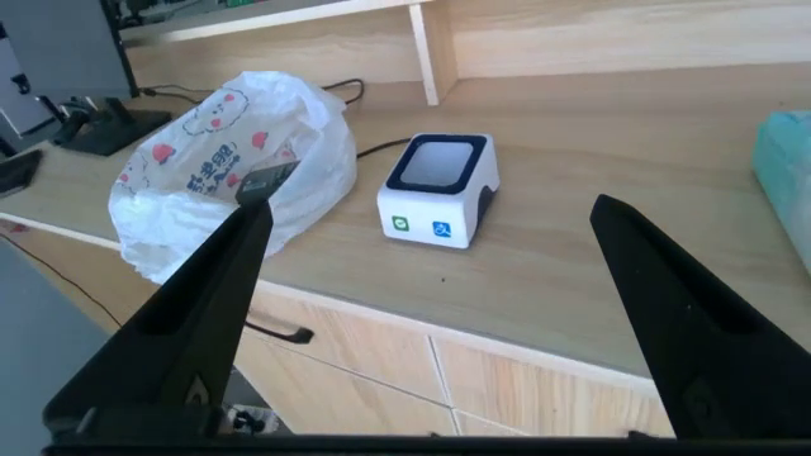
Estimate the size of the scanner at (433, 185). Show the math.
True size ≈ 10.9 cm
Edges: (387, 178), (493, 195)
Size in the image = sqrt((493 - 387)^2 + (195 - 178)^2) = 107 px
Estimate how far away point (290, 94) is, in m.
0.562
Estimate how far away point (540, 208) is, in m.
0.411
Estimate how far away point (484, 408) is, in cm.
39.9
